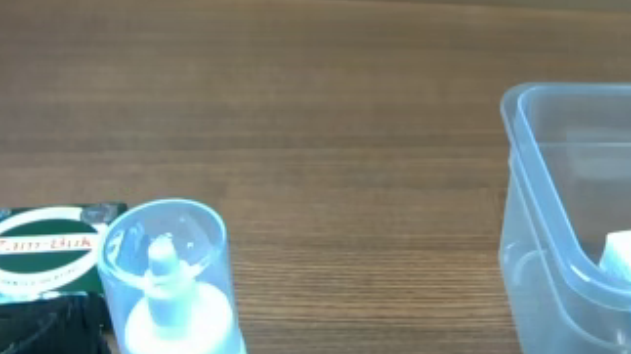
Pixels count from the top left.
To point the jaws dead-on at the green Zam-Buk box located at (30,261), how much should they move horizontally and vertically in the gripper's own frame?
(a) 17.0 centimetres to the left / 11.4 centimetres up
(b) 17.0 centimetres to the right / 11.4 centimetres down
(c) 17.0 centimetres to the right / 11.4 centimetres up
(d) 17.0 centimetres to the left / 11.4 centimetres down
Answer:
(d) 17.0 centimetres to the left / 11.4 centimetres down
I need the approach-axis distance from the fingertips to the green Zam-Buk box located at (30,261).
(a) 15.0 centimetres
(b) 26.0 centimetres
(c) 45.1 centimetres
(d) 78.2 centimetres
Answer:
(a) 15.0 centimetres
